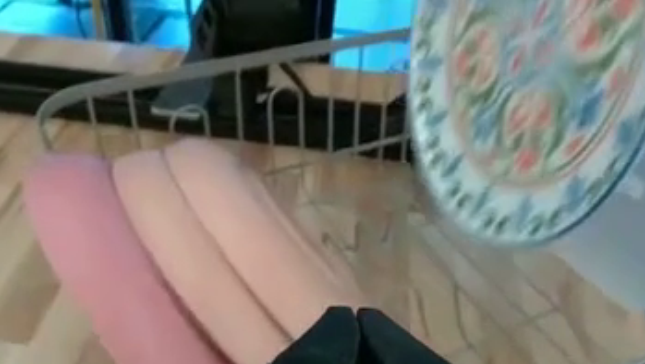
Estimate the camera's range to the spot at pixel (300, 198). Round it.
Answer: 23 in
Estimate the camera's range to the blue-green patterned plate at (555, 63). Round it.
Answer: 12 in
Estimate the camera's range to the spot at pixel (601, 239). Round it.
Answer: 16 in
